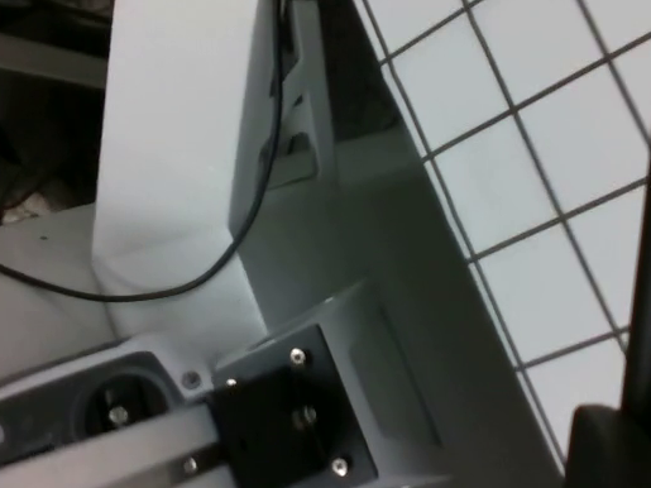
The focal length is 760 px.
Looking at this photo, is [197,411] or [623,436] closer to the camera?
[623,436]

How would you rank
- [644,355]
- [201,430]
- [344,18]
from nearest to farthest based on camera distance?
[644,355] → [201,430] → [344,18]

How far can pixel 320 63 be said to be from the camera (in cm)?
43.0

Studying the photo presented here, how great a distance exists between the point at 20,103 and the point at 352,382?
116.8 cm

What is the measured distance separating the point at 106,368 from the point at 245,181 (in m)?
0.128

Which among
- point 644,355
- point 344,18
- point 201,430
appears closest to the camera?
point 644,355

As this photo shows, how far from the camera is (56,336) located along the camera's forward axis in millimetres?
483

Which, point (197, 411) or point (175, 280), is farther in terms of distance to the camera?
point (175, 280)

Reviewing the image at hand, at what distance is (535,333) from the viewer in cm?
28.2

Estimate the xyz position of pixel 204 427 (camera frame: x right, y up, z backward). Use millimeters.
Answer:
(-43, -66, -276)

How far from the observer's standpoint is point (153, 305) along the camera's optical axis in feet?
1.588

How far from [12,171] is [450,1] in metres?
1.171

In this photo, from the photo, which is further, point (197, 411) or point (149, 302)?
point (149, 302)

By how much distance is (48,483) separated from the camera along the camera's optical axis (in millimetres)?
217

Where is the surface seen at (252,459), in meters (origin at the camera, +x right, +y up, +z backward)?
(-0.027, -0.080, -0.286)

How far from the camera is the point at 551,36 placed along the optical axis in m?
0.275

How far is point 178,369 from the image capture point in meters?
0.413

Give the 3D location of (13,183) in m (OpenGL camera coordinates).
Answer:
(-0.524, 0.101, -1.317)

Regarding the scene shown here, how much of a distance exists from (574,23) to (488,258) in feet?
0.292

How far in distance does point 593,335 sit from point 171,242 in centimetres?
27.8

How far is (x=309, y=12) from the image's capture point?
0.399 m

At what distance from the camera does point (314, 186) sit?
1.709 ft
